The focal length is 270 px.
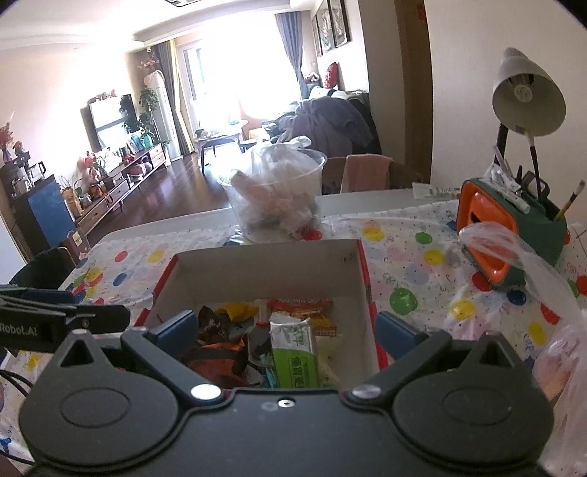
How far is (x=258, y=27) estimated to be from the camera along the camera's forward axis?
11.126 feet

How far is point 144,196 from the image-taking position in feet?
11.006

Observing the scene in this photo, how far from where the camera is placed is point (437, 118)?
3.117 ft

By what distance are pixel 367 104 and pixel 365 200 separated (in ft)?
5.214

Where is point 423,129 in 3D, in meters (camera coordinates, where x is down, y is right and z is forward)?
(-0.999, 1.121, 1.907)

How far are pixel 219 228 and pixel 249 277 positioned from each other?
28.4 centimetres

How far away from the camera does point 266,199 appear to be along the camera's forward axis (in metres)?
0.502

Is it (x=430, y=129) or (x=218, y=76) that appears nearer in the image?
(x=430, y=129)

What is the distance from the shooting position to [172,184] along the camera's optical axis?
3.536 meters

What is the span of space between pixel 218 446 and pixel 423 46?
7.936 feet

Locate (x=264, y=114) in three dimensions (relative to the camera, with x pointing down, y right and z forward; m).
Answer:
(-2.333, -0.419, 4.301)

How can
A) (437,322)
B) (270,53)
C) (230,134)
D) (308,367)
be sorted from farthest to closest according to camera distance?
(270,53)
(230,134)
(437,322)
(308,367)

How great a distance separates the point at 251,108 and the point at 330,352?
15.557 ft

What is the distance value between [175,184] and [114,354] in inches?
151.58

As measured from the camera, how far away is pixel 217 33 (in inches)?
134.99

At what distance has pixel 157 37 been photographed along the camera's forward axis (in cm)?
304.1

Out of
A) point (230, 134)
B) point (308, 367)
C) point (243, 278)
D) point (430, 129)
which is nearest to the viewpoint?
point (308, 367)

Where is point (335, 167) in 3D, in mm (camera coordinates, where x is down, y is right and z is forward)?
(-273, 154, 870)

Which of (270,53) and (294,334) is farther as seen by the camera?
(270,53)

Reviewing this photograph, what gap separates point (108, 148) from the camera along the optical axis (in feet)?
9.864

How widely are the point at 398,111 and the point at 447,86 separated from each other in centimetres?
115.7

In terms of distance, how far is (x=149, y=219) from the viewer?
2.723 metres

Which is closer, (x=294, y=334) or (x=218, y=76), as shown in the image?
(x=294, y=334)
